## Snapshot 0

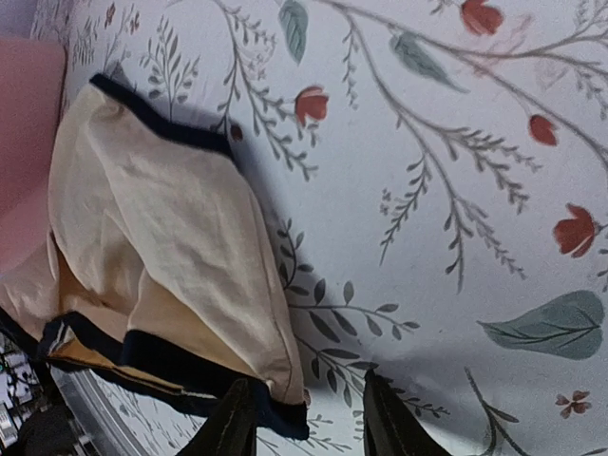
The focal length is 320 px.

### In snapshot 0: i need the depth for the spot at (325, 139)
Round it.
3 inches.

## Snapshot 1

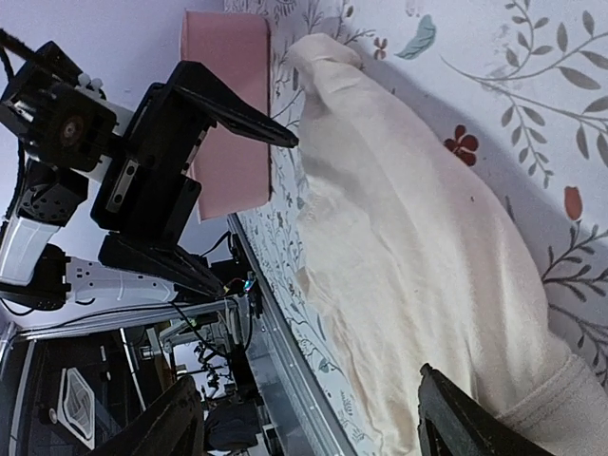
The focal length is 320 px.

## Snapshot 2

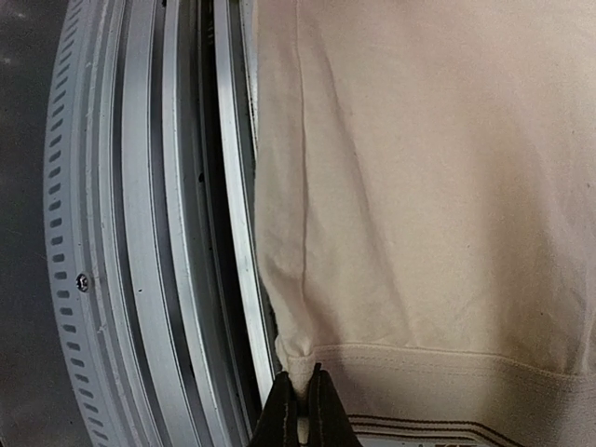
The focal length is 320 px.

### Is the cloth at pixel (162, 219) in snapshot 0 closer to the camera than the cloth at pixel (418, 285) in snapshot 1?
Yes.

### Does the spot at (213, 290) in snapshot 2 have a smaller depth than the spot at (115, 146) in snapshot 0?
No.

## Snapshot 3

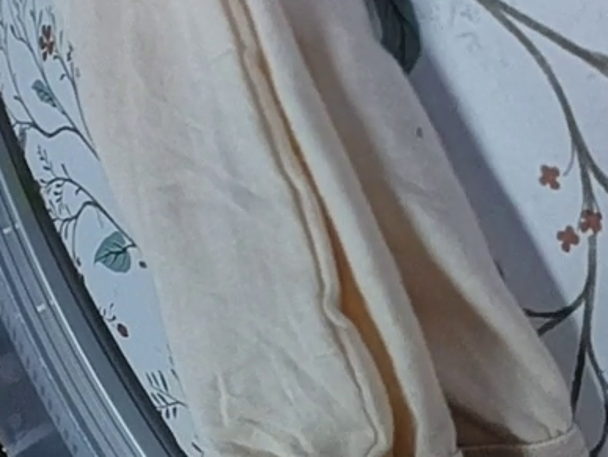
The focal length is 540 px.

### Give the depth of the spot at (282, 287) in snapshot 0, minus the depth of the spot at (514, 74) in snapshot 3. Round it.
1 inch.

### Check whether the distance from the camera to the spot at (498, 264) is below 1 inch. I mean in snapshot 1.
No.

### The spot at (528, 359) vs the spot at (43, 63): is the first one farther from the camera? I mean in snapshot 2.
No.

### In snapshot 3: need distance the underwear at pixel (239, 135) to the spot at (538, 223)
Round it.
2 inches.

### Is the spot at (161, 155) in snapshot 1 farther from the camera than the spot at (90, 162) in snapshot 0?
Yes.

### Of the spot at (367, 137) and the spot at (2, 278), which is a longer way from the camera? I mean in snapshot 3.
The spot at (2, 278).

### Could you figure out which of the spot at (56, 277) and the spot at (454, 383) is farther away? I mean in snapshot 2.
The spot at (56, 277).

